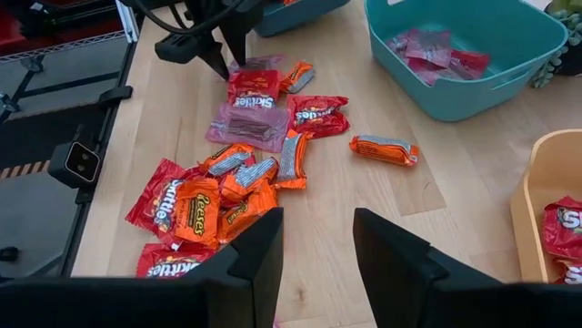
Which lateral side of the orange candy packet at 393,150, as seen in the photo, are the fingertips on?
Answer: left
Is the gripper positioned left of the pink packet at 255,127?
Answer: no
